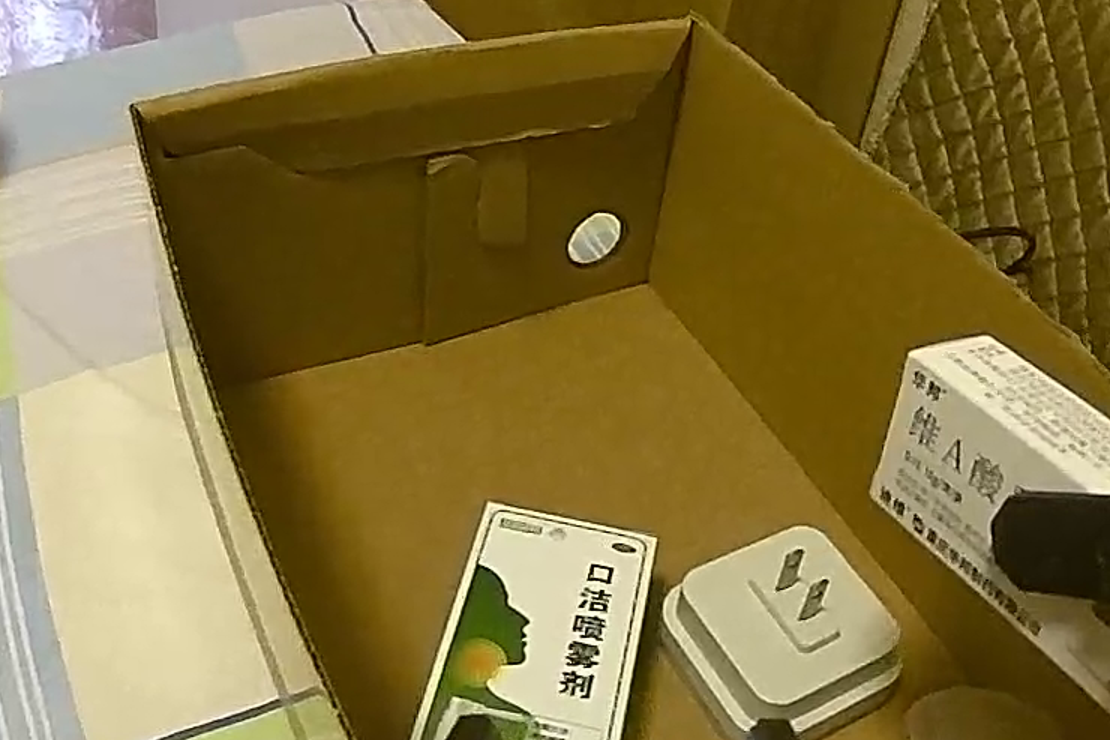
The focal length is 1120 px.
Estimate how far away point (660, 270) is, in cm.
48.3
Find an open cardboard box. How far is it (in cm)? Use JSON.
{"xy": [776, 219], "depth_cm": 39.7}
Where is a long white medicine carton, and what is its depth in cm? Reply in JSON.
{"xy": [1016, 445], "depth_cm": 20.7}
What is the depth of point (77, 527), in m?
0.364
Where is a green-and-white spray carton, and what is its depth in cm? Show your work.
Pixel: (536, 671)
Endpoints: (430, 681), (623, 720)
Apparent span = √((623 - 430)² + (720 - 681)²) = 197 px
Real span ≈ 5.5 cm
Distance = focal length × real span / apparent span = 1120 × 5.5 / 197 = 31.3 cm
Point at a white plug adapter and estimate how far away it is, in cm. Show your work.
Pixel: (783, 640)
Endpoints: (732, 552), (838, 724)
Apparent span = √((838 - 732)² + (724 - 552)²) = 202 px
Real span ≈ 6.4 cm
Distance = focal length × real span / apparent span = 1120 × 6.4 / 202 = 35.5 cm
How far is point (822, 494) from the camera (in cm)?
42.3
